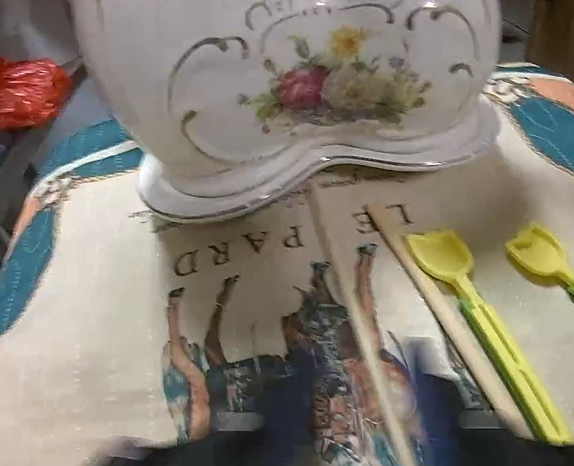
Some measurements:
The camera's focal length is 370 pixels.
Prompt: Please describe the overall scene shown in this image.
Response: A ceramic container decorated with flowers stands on a printed table covering. Two thin wooden sticks lie in front of it, with two small plastic utensils to their right. A shiny item is partly visible at the left edge, and the bottom of the image is blurred.

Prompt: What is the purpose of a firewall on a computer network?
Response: A firewall monitors network traffic and blocks connections that do not meet its security rules.

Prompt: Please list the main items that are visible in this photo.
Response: Ceramic container, two wooden sticks, two small plastic utensils, patterned cloth, red item

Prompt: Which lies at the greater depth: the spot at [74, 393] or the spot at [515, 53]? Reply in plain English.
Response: Farther: the spot at [515, 53]

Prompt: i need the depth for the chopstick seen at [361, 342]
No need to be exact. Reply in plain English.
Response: Somewhere near 0.13 m.

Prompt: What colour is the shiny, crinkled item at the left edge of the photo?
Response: The shiny, crinkled item is red.

